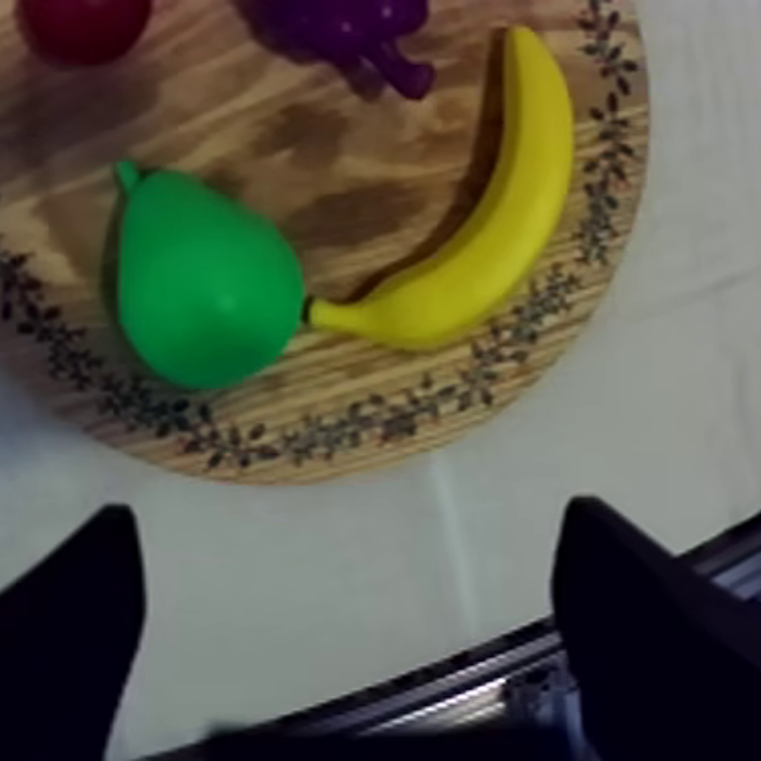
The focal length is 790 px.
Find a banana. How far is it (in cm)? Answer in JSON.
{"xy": [432, 302], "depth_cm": 32.5}
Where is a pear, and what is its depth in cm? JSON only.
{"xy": [205, 294], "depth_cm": 27.6}
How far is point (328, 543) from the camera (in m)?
0.38
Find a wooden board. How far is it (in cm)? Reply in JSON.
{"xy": [361, 164], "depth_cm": 33.2}
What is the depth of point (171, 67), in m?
0.30
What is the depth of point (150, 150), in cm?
31.1
